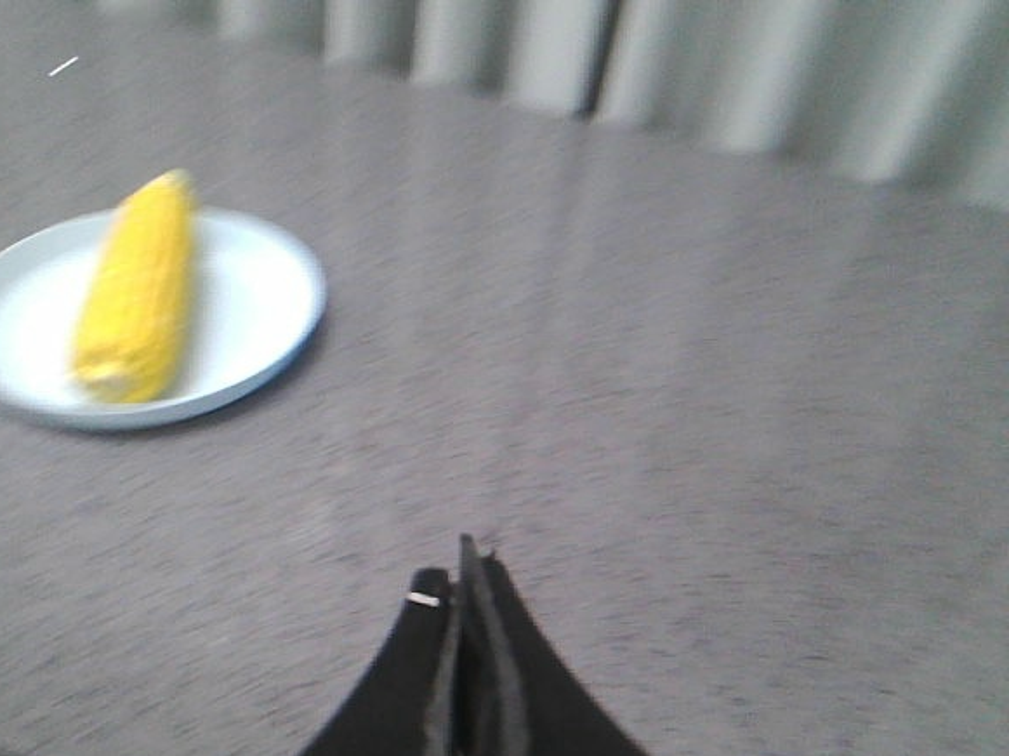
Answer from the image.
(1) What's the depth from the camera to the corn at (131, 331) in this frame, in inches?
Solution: Its depth is about 15.9 inches.
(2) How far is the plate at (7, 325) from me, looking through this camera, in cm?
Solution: Its depth is about 45.9 centimeters.
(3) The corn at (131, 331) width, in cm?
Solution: About 5.0 centimeters, judging by the image.
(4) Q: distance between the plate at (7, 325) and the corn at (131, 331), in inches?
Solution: About 4.0 inches apart.
